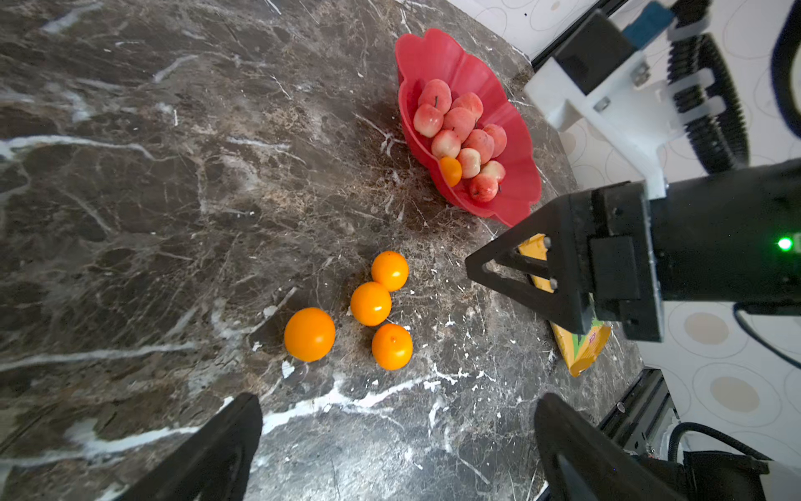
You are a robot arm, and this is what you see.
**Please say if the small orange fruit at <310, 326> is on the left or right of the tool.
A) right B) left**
B

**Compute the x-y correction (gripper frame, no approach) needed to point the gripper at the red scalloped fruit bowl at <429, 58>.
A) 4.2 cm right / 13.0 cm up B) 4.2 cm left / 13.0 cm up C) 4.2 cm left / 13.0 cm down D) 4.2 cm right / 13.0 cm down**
A

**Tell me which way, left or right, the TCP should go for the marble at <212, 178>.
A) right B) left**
B

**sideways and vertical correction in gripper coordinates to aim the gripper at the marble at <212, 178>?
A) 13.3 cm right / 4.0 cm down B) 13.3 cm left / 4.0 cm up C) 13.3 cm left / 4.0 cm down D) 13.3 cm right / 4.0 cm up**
B

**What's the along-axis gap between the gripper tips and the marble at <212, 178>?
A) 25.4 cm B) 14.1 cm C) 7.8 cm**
B

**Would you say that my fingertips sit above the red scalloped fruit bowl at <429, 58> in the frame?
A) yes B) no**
B

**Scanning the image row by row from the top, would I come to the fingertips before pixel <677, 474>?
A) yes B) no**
A

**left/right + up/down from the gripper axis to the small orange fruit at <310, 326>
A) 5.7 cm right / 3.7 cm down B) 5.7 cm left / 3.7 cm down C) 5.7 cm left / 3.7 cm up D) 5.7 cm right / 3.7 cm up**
B

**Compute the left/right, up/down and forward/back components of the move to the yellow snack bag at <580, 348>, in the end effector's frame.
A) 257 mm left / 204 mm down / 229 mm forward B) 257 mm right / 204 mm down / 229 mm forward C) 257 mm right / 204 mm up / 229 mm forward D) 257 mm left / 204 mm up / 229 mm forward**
B

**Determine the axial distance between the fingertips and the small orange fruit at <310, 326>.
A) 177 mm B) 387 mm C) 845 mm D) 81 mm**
D

